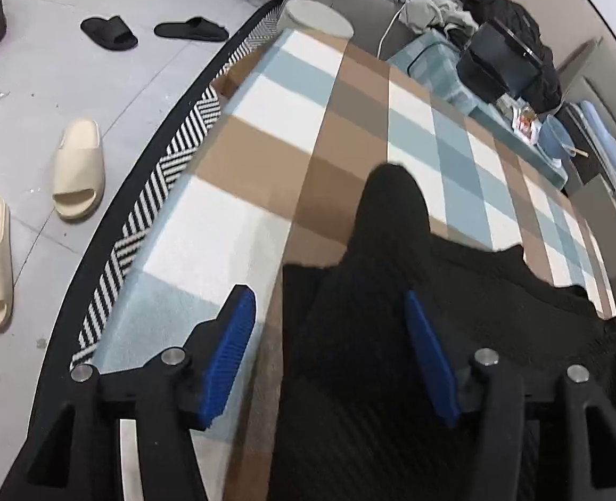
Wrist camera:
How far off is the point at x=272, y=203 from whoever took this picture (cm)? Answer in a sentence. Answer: The estimated depth of the point at x=272, y=203 from the camera is 22.7 cm.
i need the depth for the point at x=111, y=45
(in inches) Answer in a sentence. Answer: The point at x=111, y=45 has a depth from the camera of 33.2 in.
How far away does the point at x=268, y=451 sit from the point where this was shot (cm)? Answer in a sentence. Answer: The point at x=268, y=451 is at a depth of 15.3 cm.
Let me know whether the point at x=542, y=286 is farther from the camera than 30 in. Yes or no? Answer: no
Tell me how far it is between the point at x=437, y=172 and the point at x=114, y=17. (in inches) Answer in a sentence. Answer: The Euclidean distance from the point at x=437, y=172 to the point at x=114, y=17 measures 51.2 in.
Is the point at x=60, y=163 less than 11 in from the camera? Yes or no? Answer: no
